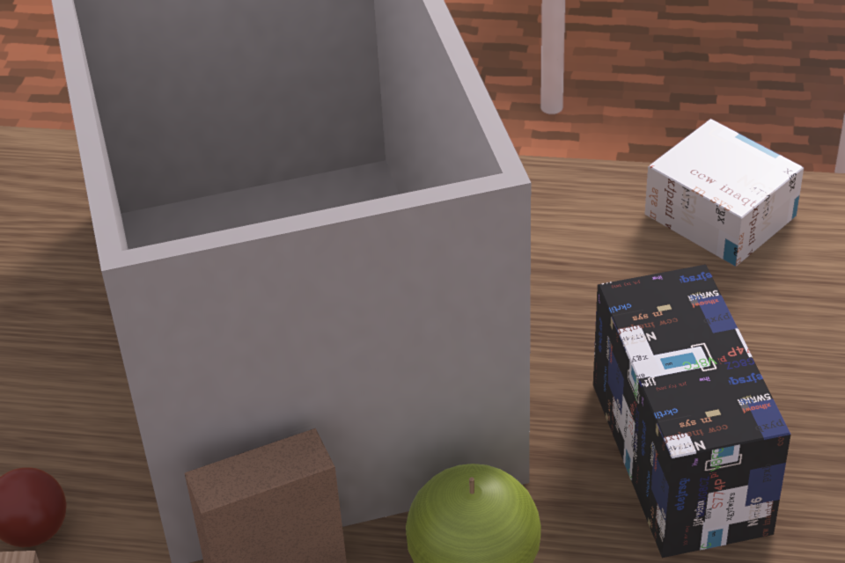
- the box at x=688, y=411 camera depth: 85.9 centimeters
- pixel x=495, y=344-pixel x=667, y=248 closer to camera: pixel x=495, y=344
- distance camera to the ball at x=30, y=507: 89.1 centimeters
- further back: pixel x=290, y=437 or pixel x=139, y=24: pixel x=139, y=24
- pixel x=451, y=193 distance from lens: 78.0 centimeters
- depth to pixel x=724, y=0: 232.0 centimeters
